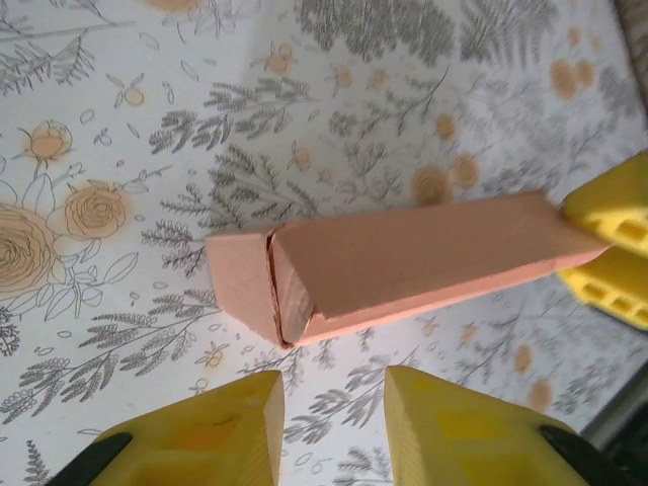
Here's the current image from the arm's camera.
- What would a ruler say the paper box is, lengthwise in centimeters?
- Approx. 18.1 centimetres
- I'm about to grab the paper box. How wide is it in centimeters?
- Approx. 4.0 centimetres
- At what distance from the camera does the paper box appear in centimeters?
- Approx. 11.7 centimetres
